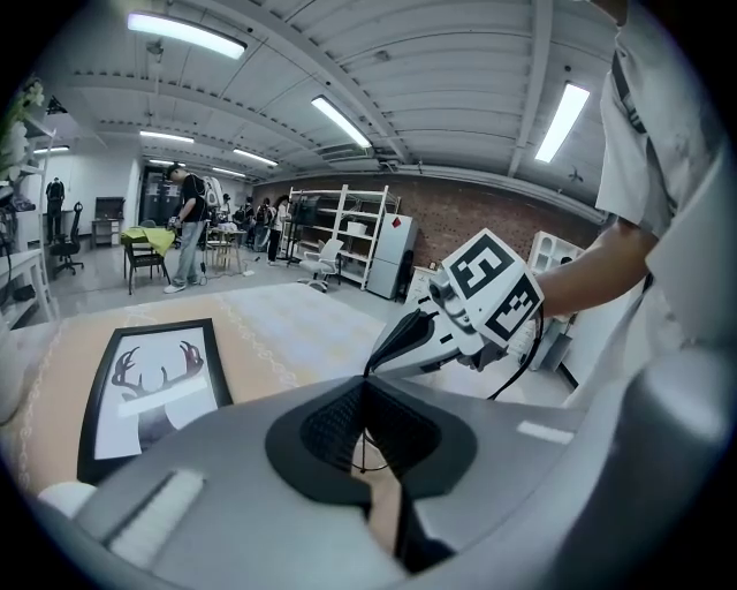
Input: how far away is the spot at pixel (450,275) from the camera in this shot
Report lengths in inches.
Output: approximately 6.6in
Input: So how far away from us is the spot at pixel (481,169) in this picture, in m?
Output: approximately 2.579m
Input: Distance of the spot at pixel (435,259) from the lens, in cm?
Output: approximately 312.3cm
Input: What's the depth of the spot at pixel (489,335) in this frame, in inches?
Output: approximately 4.9in
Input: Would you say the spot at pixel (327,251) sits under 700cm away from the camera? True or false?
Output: true
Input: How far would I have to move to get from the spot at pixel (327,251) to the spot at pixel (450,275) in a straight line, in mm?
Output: approximately 2831mm
